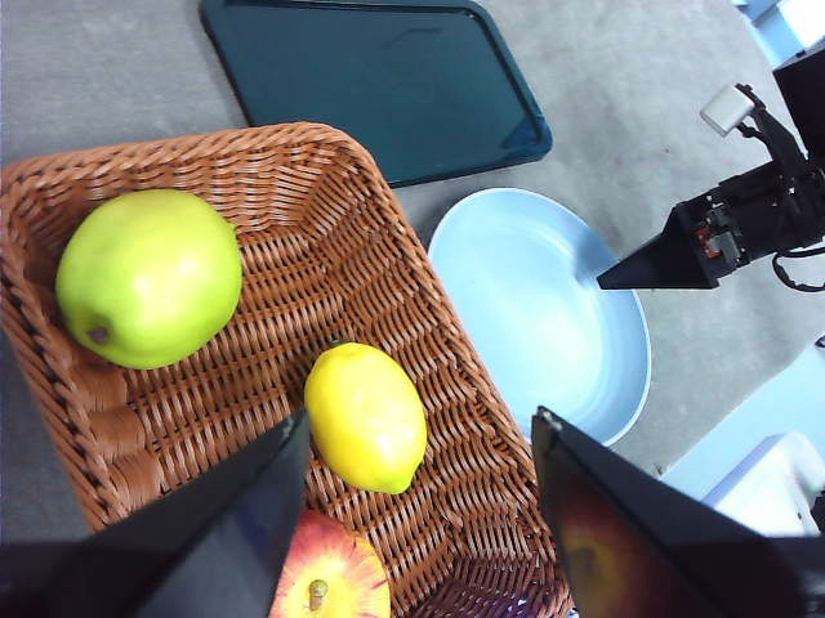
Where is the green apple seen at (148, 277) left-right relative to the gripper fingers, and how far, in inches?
Left: 4 in
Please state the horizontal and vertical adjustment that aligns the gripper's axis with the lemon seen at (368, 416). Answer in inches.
Left: 1 in, down: 3 in
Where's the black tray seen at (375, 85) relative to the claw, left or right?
Left
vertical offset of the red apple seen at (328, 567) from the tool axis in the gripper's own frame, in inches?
Down: 4 in
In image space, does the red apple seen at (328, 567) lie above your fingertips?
No
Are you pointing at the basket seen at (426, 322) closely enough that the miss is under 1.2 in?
No
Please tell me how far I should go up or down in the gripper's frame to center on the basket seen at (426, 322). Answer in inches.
Down: 2 in
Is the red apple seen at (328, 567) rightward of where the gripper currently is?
No
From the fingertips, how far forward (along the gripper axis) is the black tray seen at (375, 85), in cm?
37 cm
